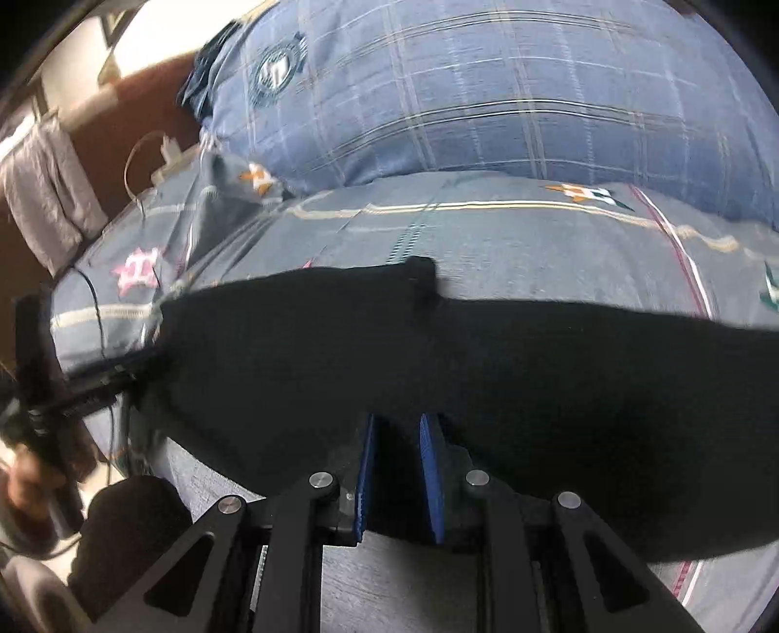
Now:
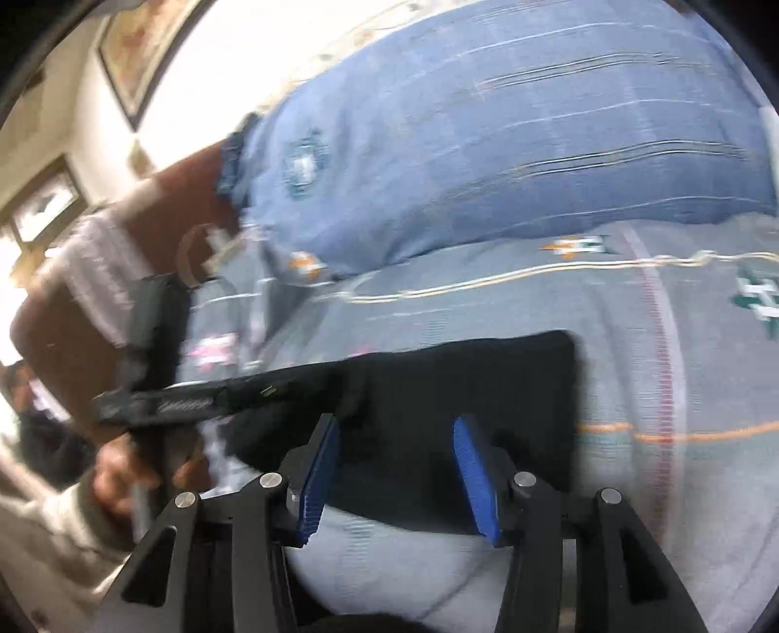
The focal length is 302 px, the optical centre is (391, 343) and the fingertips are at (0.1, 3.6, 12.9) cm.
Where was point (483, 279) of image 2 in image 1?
[468, 203]
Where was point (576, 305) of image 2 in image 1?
[595, 249]
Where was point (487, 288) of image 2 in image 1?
[473, 212]
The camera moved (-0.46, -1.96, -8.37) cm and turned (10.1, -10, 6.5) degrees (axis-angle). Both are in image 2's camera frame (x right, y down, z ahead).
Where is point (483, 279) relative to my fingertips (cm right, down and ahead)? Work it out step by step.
Match in image 1: (468, 203)
Lens distortion: too large to triangulate
Estimated depth ≈ 34.6 cm
Right of the camera ≈ 11.0 cm
Down from the camera ≈ -7.7 cm
Offset = (right, down, depth) - fingertips = (11.0, -7.7, 34.6) - (0.1, 3.6, 12.9) = (10.9, -11.3, 21.7) cm
Is that point where the fingertips would close? no
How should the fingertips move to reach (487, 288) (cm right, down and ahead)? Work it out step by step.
Match in image 1: (473, 212)
Lens distortion: too large to triangulate
Estimated depth ≈ 32.8 cm
Right of the camera ≈ 10.9 cm
Down from the camera ≈ -6.3 cm
Offset = (right, down, depth) - fingertips = (10.9, -6.3, 32.8) - (0.1, 3.6, 12.9) = (10.8, -9.9, 19.9) cm
Is that point where the fingertips would close? no
